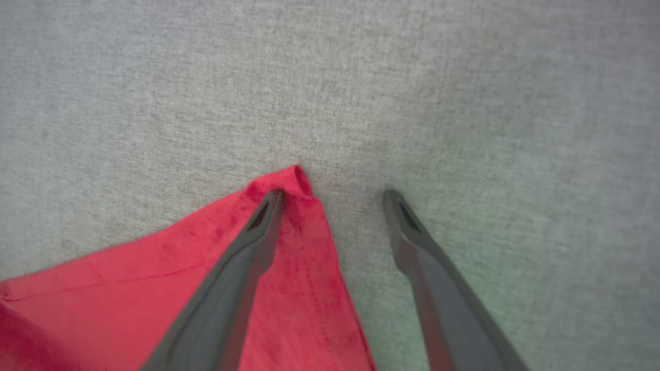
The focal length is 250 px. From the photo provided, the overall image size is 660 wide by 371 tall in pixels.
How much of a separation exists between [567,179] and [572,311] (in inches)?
1.91

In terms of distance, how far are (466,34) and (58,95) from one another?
18.1 cm

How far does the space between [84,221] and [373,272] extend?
140 millimetres

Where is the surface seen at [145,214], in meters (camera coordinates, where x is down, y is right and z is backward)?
(0.014, -0.082, -0.111)

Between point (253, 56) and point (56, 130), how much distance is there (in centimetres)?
11.0

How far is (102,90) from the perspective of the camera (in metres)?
0.11

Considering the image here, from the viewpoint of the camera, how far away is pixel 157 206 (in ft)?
0.36

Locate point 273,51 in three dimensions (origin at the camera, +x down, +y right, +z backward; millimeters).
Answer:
(-50, -21, -95)

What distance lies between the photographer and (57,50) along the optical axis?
11.4cm

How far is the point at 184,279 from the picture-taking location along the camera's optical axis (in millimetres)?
111

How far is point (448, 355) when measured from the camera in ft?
0.18

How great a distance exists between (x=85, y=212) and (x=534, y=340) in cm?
20.3

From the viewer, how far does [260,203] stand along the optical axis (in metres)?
0.09

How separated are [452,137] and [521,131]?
0.02 m

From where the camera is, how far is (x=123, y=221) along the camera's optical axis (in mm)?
114

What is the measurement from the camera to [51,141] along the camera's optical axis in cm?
11.9

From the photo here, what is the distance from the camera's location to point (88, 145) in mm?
114

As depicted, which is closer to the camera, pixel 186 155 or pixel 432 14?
pixel 432 14

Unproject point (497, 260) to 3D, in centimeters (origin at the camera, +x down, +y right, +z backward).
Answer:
(2.8, 6.0, -8.8)
